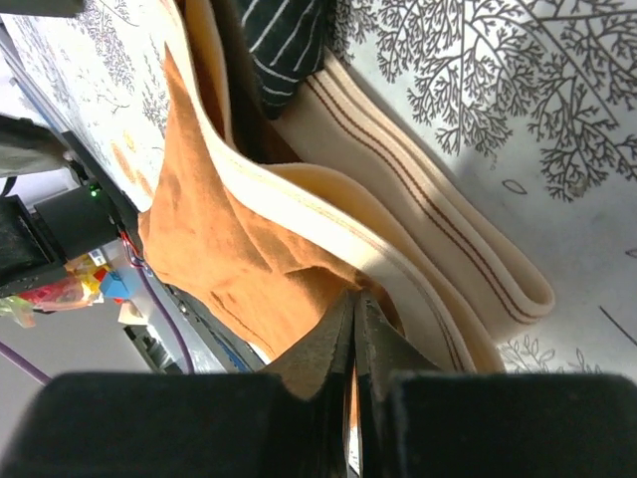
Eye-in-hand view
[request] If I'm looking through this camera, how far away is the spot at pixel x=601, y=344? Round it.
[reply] It's 9 cm away.
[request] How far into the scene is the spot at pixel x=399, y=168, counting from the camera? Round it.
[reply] The depth is 11 cm.
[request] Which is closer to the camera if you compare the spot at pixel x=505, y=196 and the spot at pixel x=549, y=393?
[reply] The spot at pixel x=549, y=393 is closer.
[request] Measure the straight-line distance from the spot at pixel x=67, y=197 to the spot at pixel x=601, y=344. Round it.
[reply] Looks like 46 cm.
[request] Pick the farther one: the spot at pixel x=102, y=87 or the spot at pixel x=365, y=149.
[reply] The spot at pixel x=102, y=87 is the more distant one.
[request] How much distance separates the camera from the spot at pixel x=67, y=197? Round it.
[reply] The depth is 43 cm.
